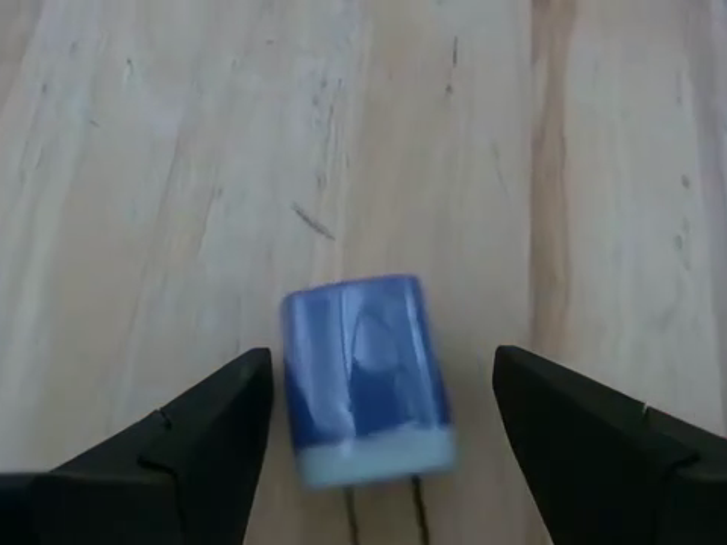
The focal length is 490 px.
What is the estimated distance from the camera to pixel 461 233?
122mm

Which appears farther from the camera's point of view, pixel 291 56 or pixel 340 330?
pixel 291 56

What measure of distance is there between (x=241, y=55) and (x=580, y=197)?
9.7 centimetres

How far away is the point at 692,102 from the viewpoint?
142 millimetres

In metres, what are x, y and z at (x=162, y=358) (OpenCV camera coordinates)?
(-0.044, 0.019, 0.105)

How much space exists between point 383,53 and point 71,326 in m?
0.105

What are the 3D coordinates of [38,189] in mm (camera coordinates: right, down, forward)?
(-78, -20, 113)

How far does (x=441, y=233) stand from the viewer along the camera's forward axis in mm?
121

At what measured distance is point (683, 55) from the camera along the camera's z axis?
14.7 cm

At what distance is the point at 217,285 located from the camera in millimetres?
111

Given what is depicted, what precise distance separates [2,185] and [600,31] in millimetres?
167

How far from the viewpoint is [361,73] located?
133 mm

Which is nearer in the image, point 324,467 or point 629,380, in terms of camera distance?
point 324,467

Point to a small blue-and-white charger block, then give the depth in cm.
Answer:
[365,380], 8.5 cm

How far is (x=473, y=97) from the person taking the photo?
0.442 feet

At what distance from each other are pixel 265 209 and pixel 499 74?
75 mm

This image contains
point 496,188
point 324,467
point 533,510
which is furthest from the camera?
point 496,188

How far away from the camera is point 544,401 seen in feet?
0.285
